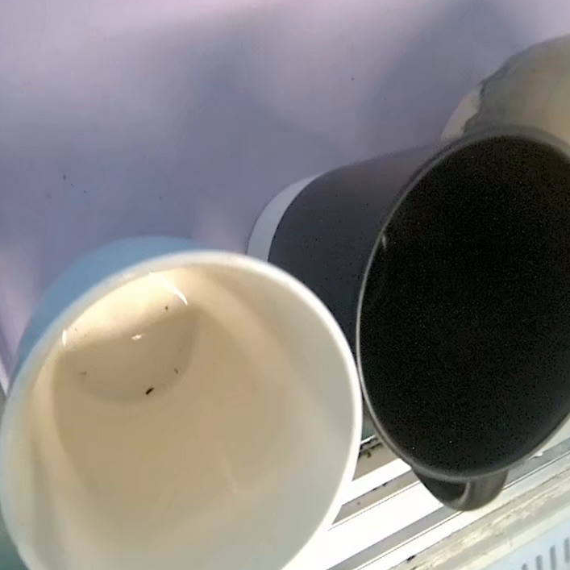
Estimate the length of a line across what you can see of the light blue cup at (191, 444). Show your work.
True size ≈ 7.8 cm
Endpoints: (13, 378), (339, 499)
Size in pixels = √((339 - 13)² + (499 - 378)²) = 348 px
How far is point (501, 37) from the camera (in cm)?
24.6
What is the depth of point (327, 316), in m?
0.12
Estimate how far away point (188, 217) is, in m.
0.21
